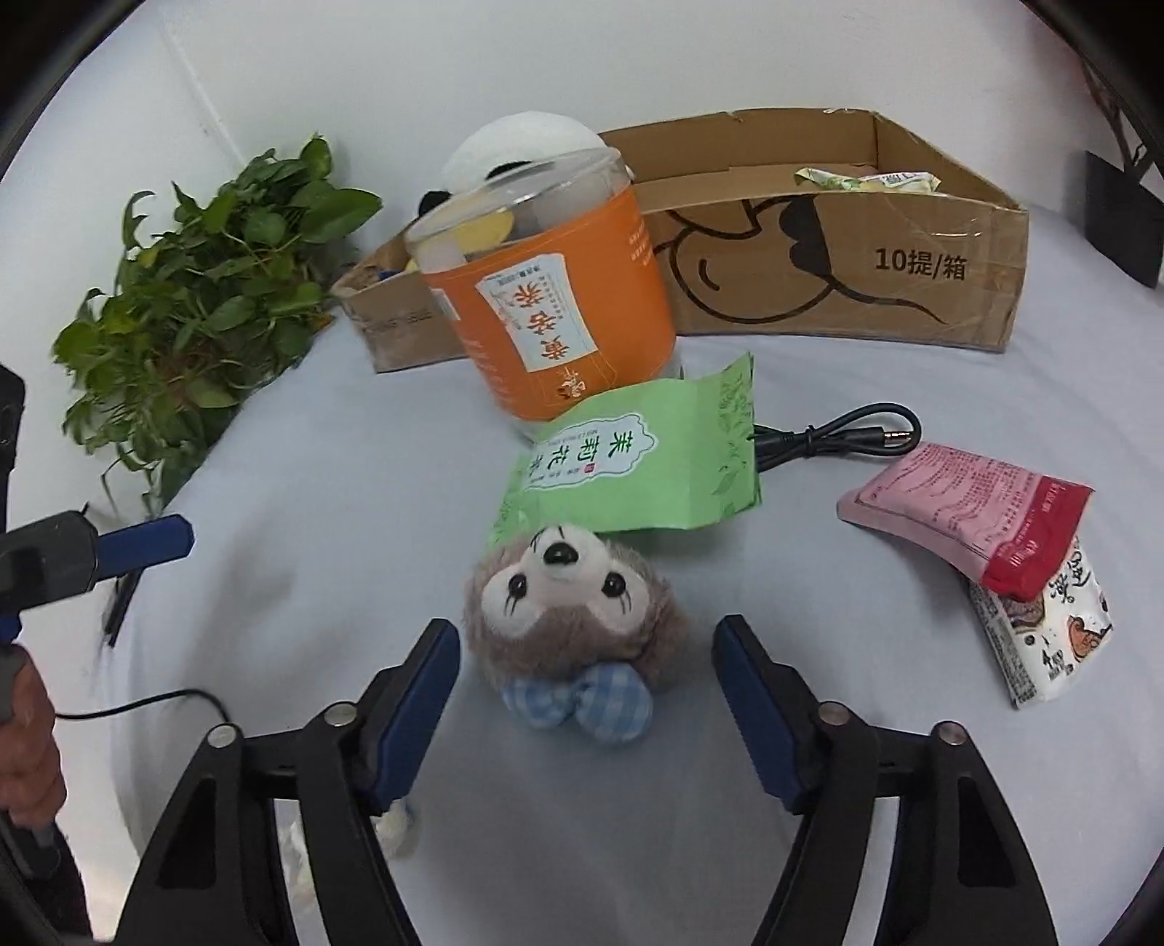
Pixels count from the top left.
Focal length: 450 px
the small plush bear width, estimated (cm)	6
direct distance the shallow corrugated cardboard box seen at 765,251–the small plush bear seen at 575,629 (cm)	17
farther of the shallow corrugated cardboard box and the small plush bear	shallow corrugated cardboard box
